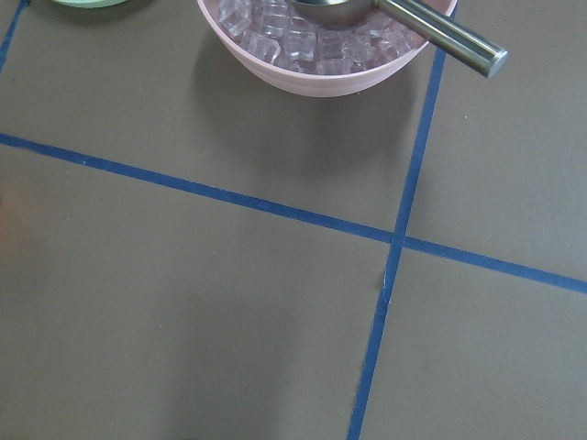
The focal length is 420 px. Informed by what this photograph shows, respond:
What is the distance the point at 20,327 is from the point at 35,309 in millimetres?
19

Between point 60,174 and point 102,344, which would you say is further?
point 60,174

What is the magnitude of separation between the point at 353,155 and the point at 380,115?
0.04 m

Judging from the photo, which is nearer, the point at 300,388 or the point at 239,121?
the point at 300,388

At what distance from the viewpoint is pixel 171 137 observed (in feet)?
1.27

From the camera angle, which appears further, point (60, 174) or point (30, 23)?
point (30, 23)

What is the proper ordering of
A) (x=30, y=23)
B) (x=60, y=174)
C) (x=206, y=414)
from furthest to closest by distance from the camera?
(x=30, y=23) → (x=60, y=174) → (x=206, y=414)

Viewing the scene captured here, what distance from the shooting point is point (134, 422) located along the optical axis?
34.7 centimetres

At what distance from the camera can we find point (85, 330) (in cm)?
35.9

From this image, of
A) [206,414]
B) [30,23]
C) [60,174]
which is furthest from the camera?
[30,23]

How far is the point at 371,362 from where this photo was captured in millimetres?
352

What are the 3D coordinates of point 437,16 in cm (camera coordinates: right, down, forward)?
(9.4, -13.3, 27.7)

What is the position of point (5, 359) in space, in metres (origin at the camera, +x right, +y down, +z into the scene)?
(-0.245, 0.119, 0.356)

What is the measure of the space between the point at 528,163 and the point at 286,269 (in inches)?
9.25

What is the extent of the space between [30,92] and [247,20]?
0.715 ft

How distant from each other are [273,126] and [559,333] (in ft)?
0.99

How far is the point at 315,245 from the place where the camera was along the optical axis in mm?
368

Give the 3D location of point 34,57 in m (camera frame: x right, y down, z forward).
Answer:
(-0.247, -0.153, 0.401)

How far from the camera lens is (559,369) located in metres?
0.35

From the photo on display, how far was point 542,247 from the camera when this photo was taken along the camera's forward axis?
0.37 metres

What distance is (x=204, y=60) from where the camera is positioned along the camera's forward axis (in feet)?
1.30

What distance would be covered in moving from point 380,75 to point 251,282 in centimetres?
19.6

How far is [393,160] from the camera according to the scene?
0.38 meters
